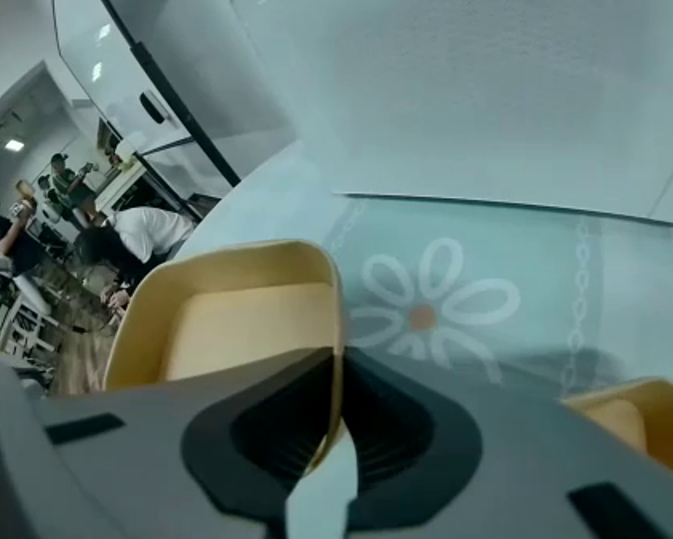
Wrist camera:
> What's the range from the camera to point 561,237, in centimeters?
Around 17.2 centimeters.
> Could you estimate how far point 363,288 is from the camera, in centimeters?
Around 23.5 centimeters.
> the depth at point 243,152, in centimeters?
Around 115.2 centimeters.
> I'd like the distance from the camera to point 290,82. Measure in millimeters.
Around 182 millimeters.
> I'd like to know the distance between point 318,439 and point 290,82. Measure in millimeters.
Around 264 millimeters.
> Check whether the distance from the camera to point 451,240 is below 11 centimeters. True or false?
False.
